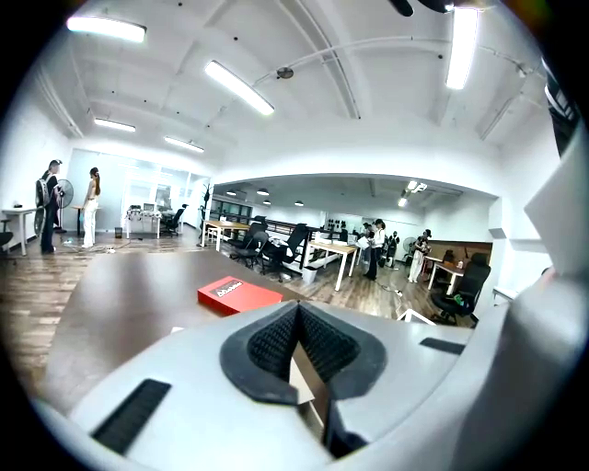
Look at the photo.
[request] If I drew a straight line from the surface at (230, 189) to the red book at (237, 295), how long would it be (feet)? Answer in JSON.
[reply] {"estimate_ft": 16.6}
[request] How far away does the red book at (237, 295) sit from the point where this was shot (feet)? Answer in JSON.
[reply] {"estimate_ft": 1.4}
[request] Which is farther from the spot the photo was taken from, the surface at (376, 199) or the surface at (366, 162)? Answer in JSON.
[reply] {"estimate": "surface at (376, 199)"}
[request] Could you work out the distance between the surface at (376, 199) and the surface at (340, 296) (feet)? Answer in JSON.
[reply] {"estimate_ft": 12.9}
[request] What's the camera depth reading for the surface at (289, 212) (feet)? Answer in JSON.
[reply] {"estimate_ft": 15.9}
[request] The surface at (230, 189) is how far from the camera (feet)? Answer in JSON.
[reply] {"estimate_ft": 15.2}
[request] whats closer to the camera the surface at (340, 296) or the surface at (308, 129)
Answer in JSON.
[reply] {"estimate": "surface at (340, 296)"}
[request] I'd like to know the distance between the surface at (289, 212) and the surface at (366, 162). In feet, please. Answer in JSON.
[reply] {"estimate_ft": 10.4}
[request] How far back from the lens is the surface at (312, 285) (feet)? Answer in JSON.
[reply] {"estimate_ft": 7.8}
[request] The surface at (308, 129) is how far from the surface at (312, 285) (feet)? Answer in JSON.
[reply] {"estimate_ft": 10.5}
